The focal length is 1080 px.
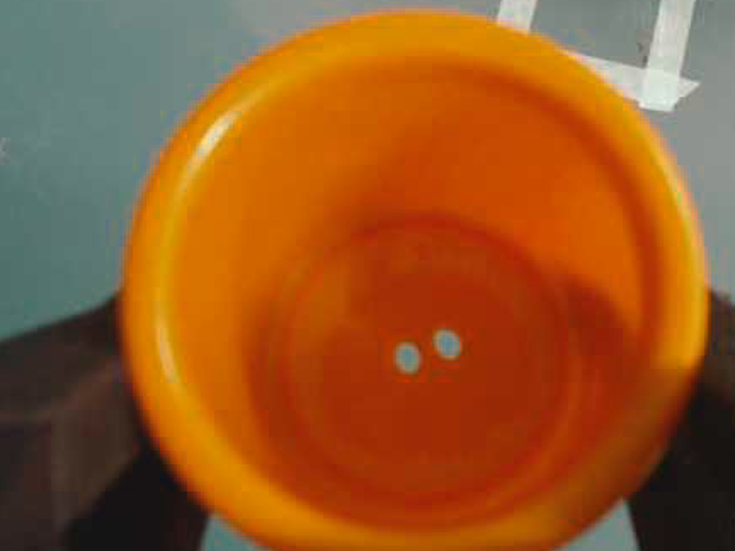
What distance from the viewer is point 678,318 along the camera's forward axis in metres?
0.109

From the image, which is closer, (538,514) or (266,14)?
(538,514)

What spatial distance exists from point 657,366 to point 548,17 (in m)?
0.280

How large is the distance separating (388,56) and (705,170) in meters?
0.262

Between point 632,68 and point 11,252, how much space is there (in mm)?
214

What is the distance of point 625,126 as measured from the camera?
114 millimetres

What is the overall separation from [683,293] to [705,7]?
11.37 inches

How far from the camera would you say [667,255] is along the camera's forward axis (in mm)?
111

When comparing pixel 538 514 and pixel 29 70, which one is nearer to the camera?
pixel 538 514

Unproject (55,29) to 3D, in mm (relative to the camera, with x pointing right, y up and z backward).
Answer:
(-106, 83, -369)

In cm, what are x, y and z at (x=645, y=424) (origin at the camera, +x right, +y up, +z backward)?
(2.7, -1.5, -10.6)

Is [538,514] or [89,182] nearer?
[538,514]

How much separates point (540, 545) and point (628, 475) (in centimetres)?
1.1

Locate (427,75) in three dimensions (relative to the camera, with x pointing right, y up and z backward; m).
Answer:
(0.007, 0.022, -0.121)

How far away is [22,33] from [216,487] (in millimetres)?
301

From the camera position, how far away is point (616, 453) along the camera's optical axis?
10.6 cm

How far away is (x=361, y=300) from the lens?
0.157 meters

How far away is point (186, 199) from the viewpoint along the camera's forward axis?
0.114 m

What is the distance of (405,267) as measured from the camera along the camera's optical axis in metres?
0.157

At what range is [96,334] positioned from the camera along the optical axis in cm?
11.3

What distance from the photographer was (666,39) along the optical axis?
366 millimetres
